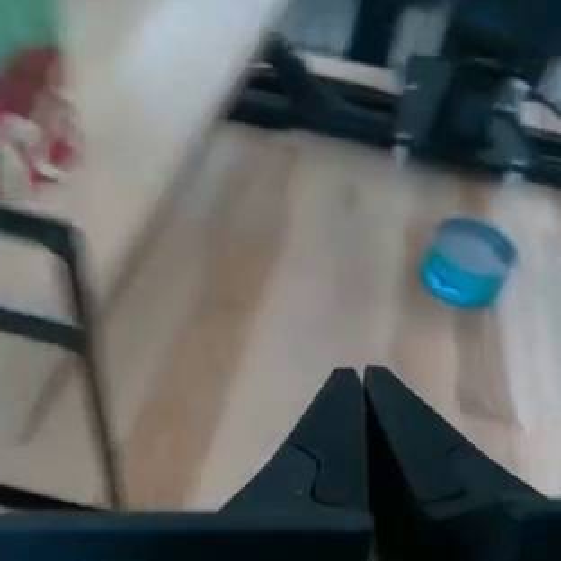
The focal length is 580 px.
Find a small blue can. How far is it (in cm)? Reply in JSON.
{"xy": [473, 256], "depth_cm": 40.4}
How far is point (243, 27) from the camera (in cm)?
33.5
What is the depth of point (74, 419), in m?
0.311
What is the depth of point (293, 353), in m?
0.364
